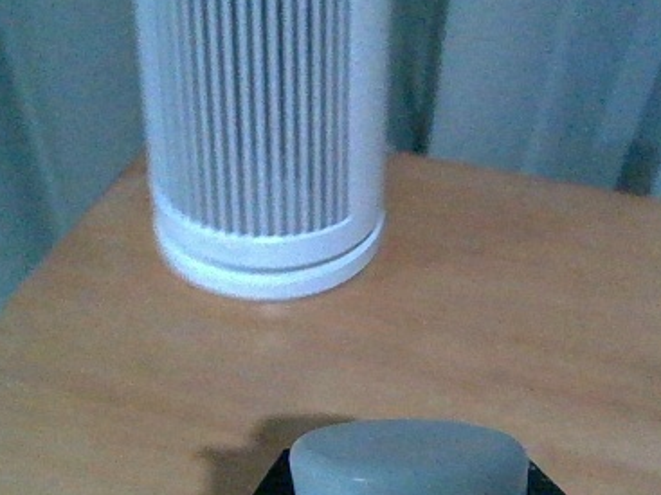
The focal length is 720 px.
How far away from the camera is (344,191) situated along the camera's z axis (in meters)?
0.340

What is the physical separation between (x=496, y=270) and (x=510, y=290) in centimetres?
1.7

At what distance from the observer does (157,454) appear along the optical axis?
27.6 cm

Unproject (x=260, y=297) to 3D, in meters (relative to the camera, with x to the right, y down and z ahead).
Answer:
(-0.034, 0.025, 0.348)

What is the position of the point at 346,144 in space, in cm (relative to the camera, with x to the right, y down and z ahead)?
(0.7, -4.5, 32.6)

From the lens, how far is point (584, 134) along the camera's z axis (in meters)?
0.480

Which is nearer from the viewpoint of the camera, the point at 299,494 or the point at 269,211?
the point at 299,494

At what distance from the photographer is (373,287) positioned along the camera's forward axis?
35.9 centimetres

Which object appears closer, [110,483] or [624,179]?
[110,483]

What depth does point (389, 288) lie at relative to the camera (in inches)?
14.12

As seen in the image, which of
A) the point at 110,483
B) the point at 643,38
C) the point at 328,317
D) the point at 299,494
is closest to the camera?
the point at 299,494

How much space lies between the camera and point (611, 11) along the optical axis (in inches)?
16.96

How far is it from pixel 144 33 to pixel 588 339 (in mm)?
241

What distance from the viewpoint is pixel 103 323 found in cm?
33.2

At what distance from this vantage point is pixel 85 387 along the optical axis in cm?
30.1

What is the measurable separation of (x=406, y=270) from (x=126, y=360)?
0.480 ft

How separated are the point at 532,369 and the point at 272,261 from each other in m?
0.130

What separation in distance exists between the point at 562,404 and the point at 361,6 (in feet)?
0.609

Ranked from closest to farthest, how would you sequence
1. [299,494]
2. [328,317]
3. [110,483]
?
1. [299,494]
2. [110,483]
3. [328,317]

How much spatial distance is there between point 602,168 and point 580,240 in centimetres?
10.0

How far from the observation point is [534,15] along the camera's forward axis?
0.436 metres

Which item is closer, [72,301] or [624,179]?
[72,301]

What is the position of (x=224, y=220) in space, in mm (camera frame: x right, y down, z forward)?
(-49, -12, 335)
